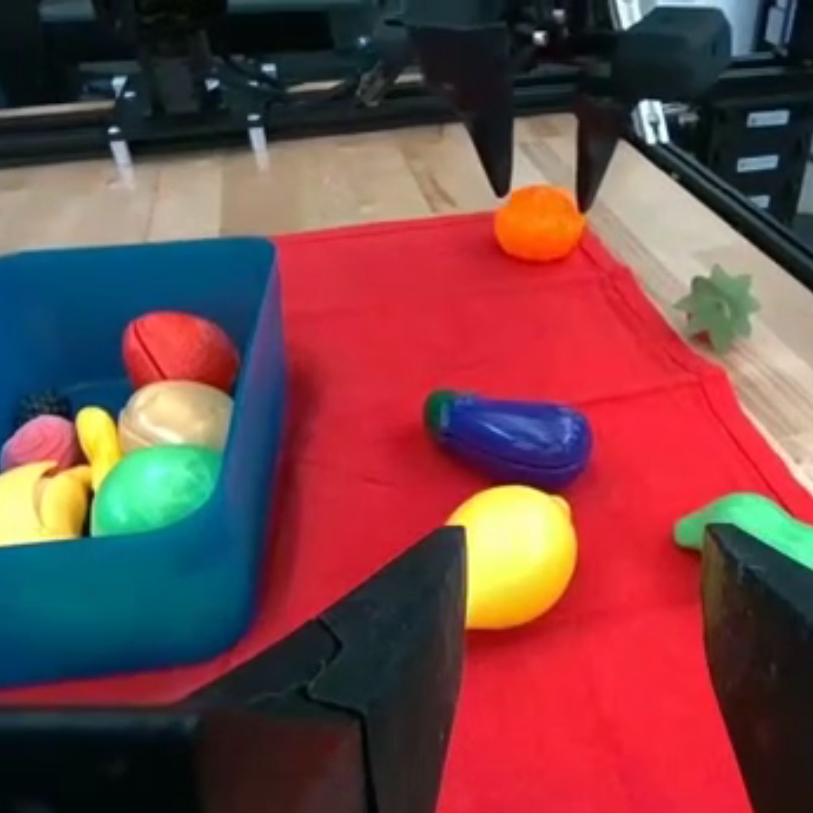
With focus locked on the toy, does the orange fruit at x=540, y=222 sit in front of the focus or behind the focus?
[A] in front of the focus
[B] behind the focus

B

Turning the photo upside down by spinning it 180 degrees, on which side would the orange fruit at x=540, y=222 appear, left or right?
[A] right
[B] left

B

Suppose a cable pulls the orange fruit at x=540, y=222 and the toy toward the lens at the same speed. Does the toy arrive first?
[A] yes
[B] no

A

